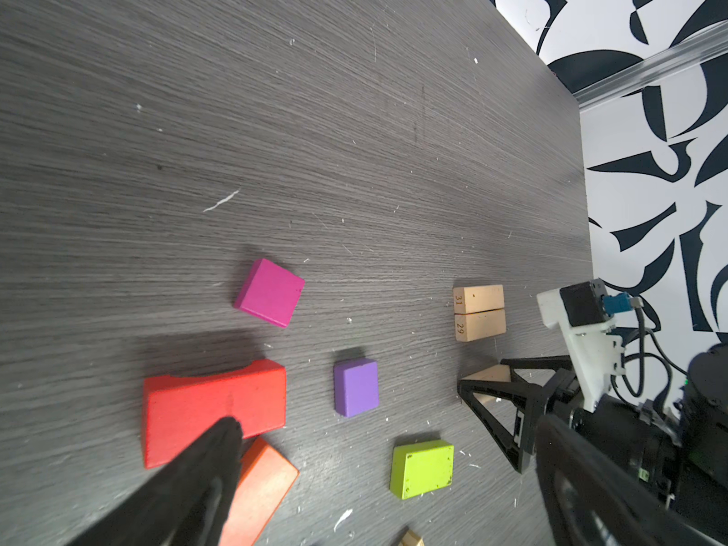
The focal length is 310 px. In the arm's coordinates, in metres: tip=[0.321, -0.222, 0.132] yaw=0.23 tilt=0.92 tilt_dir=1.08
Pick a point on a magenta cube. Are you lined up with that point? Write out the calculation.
Magenta cube: at (270, 292)
Where the gripper would land if it went straight down: (271, 388)
Gap right in the picture ~ 0.001 m
Gap up in the picture ~ 0.048 m
Picture right, in the arm's axes = (cos(yaw), sin(yaw)) = (cos(0.23), sin(0.23)) = (0.974, 0.228)
Picture up, in the arm's axes = (-sin(yaw), cos(yaw)) = (-0.228, 0.974)
Move = gap right * picture right + gap up * picture up = 0.001 * (0.974, 0.228) + 0.048 * (-0.228, 0.974) = (-0.010, 0.047) m
Target = tip + move = (0.321, -0.222) + (-0.010, 0.047) = (0.311, -0.175) m
Distance to move = sqrt((-0.010)**2 + 0.047**2) = 0.048 m
Lined up (within 0.02 m)? 0.048 >= 0.02, so no
